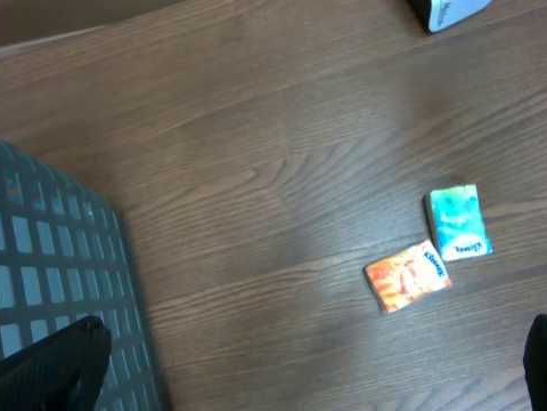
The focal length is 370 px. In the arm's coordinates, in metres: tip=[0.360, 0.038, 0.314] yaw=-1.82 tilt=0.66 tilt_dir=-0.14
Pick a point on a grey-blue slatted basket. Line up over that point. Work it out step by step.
Grey-blue slatted basket: at (19, 263)
Going straight down, the gripper lands at: (329, 294)
Gap right in the picture ≈ -0.196 m
Gap up in the picture ≈ 0.023 m
Picture right, in the arm's axes = (cos(yaw), sin(yaw)) = (cos(-1.82), sin(-1.82)) = (-0.247, -0.969)
Picture up, in the arm's axes = (-sin(yaw), cos(yaw)) = (0.969, -0.247)
Move = gap right × picture right + gap up × picture up = -0.196 × (-0.247, -0.969) + 0.023 × (0.969, -0.247) = (0.071, 0.184) m
Goal = tip + move = (0.360, 0.038) + (0.071, 0.184) = (0.431, 0.222) m
Length of the move = √(0.071² + 0.184²) = 0.197 m
Lined up before the move (within 0.02 m)? 0.197 ≥ 0.02, so no
